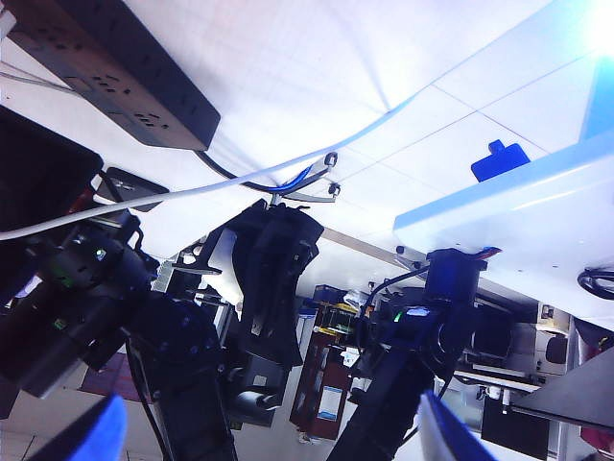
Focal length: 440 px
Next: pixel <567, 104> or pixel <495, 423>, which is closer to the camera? pixel <567, 104>
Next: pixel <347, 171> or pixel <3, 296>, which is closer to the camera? pixel <3, 296>
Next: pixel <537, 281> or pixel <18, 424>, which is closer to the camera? pixel <537, 281>
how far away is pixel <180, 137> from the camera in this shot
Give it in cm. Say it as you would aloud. thirty-four centimetres
